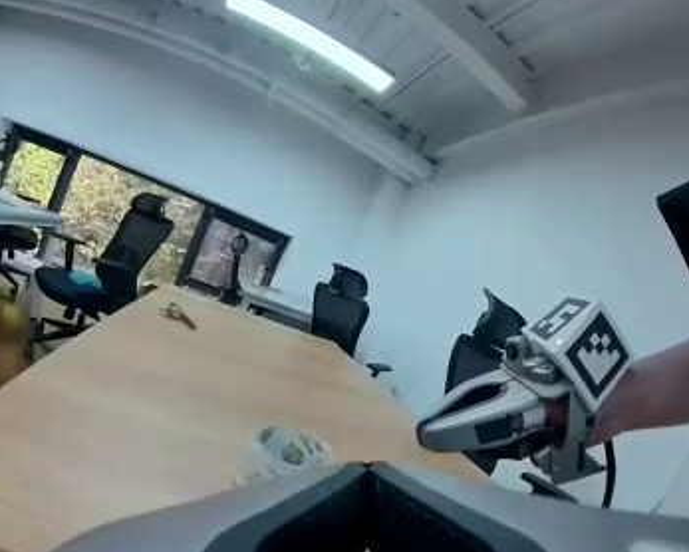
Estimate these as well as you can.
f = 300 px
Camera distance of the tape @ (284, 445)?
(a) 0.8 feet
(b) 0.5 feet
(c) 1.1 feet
(c)
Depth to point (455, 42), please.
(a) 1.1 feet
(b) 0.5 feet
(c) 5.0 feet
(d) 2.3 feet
(c)
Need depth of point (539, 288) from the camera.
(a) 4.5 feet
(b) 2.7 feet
(a)
